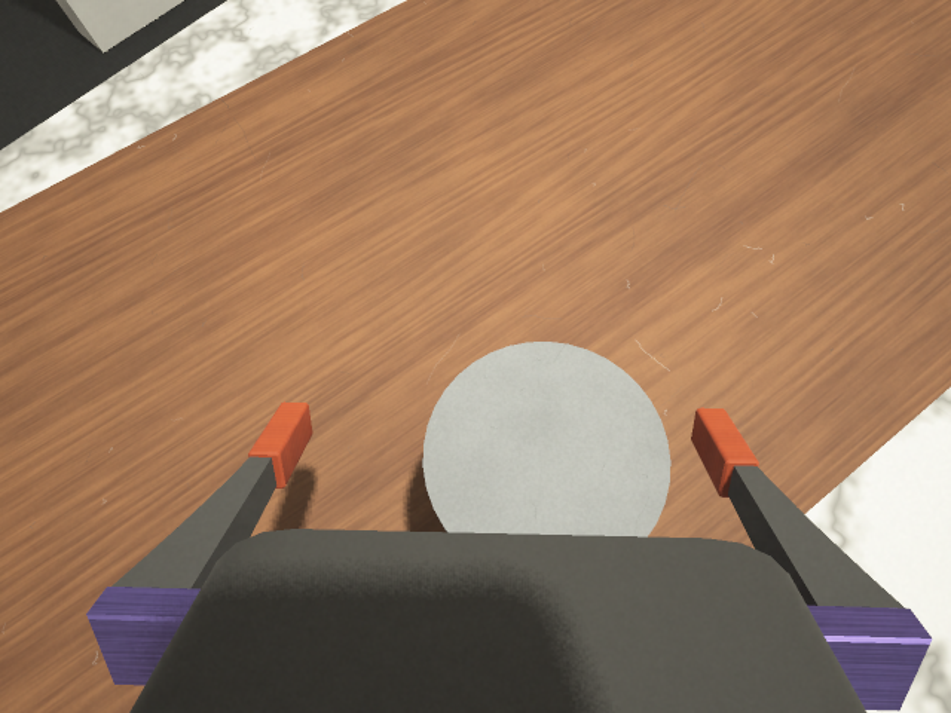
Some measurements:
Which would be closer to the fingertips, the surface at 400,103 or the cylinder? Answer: The cylinder.
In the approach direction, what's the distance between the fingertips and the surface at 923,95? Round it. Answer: 14 centimetres.
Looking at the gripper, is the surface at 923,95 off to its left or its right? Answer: Right.
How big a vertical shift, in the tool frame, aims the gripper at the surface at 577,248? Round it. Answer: 2 centimetres up.
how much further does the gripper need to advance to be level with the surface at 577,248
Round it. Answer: 9 centimetres.
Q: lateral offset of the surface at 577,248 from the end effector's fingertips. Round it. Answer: 3 centimetres to the right.
